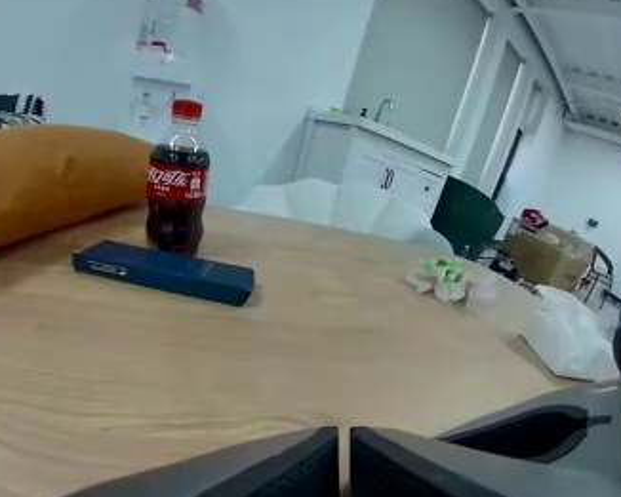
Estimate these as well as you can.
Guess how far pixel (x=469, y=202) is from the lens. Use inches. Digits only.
81.2

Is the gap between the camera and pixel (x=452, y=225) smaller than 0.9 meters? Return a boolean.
false

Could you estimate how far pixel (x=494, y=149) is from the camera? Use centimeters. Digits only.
320.7

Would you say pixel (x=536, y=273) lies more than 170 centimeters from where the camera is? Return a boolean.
true

